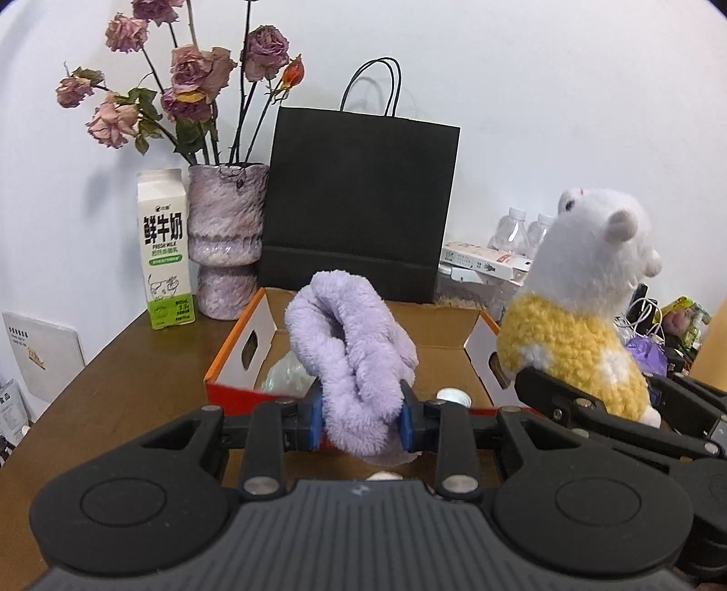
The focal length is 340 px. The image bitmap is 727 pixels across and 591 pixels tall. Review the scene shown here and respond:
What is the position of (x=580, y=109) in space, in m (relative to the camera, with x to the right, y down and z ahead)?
(0.419, -0.369, 0.470)

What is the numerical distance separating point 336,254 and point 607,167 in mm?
569

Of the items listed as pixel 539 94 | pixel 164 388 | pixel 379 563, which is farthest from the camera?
pixel 539 94

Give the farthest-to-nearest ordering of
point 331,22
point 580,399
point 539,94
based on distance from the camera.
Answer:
point 539,94 > point 331,22 > point 580,399

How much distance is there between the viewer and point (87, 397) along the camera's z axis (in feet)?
0.949

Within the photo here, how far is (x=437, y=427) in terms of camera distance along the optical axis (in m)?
0.100

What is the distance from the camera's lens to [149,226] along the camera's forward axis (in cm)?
39.2

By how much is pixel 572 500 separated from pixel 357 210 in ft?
1.432

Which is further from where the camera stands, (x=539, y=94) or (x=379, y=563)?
(x=539, y=94)

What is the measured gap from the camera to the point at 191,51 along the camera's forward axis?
0.876 feet

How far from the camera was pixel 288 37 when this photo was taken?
433mm

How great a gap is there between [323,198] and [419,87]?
0.262 meters

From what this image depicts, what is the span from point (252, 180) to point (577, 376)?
17.60 inches

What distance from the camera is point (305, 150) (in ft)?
1.380

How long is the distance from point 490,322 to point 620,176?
18.22 inches

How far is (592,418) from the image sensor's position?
0.105m

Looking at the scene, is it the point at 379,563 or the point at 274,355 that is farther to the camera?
the point at 274,355

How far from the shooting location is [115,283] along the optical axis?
1.958 feet

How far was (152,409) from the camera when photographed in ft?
0.996

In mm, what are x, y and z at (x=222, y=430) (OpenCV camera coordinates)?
(-41, 38, 90)

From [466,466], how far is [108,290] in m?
0.798

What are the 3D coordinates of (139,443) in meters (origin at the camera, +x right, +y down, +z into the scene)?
(-0.058, 0.037, 0.069)

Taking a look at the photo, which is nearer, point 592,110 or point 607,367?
point 607,367
